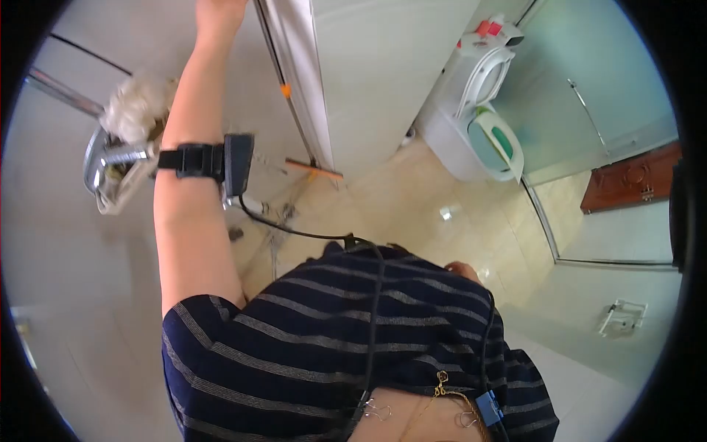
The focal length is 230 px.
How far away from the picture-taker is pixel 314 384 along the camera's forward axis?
129mm

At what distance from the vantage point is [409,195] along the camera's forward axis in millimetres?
1333

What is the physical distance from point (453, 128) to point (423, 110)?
0.209 meters

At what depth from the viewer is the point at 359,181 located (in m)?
1.384

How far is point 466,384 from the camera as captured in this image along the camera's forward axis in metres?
0.129

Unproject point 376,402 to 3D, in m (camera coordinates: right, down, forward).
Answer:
(0.024, 0.135, 0.121)

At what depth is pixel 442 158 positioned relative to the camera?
136.3cm

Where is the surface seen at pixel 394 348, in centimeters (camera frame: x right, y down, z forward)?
(4.5, 11.6, 17.0)

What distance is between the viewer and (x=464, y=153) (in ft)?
3.744

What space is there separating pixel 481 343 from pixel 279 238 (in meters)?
1.360

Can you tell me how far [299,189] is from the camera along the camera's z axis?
1.378m

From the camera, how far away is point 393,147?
134.8 cm

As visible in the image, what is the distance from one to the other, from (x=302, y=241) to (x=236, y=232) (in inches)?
17.15

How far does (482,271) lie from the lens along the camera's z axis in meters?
1.382

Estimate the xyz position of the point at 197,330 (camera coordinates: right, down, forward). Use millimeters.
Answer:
(-109, 86, 128)
